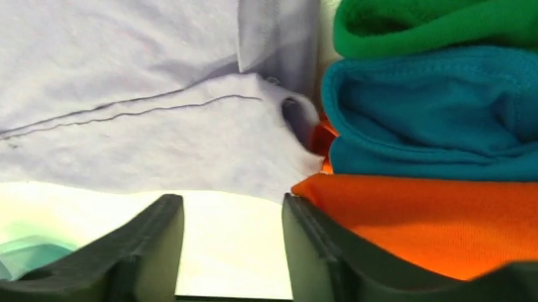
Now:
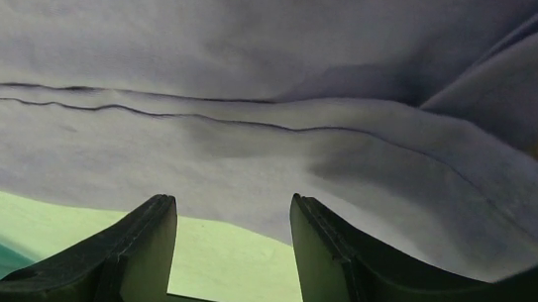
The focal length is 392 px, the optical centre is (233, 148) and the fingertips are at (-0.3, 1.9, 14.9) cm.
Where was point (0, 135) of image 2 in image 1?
[73, 150]
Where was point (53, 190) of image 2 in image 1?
[106, 182]
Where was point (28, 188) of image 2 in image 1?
[93, 184]
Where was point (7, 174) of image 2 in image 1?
[80, 176]
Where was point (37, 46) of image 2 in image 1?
[76, 86]
